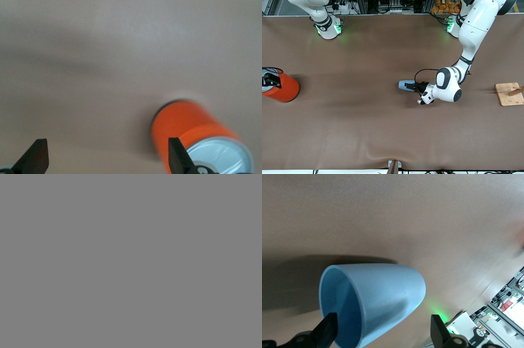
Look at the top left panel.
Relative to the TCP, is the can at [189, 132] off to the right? yes
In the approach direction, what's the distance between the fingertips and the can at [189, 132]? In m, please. 0.263 metres
